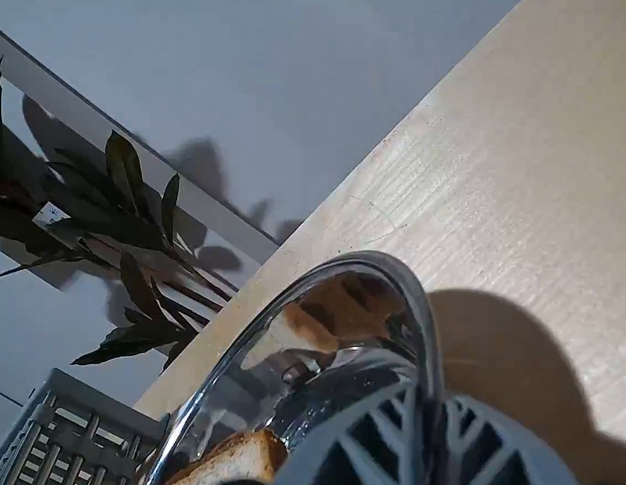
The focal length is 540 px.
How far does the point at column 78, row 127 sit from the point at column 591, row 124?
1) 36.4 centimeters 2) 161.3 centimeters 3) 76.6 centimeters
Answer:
2) 161.3 centimeters
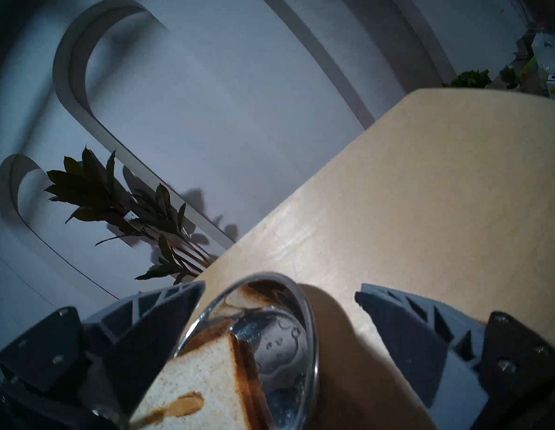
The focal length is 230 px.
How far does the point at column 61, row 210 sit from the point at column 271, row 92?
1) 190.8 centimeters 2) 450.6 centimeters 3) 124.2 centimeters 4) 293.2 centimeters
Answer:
1) 190.8 centimeters
